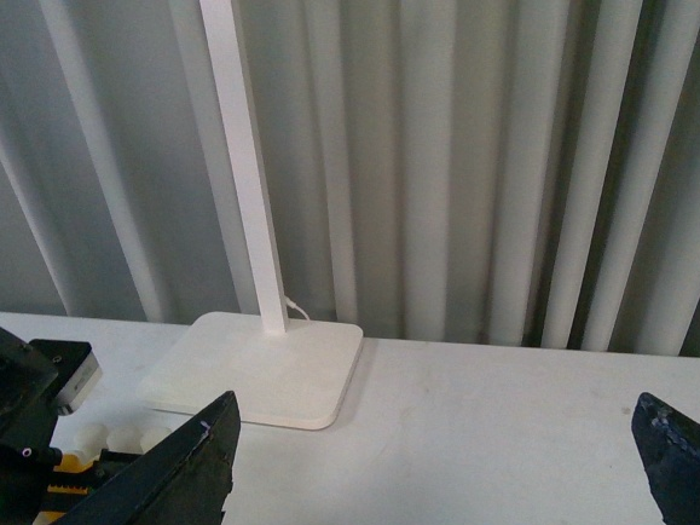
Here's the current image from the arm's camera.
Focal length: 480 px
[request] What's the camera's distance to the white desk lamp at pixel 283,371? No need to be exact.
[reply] 516 millimetres
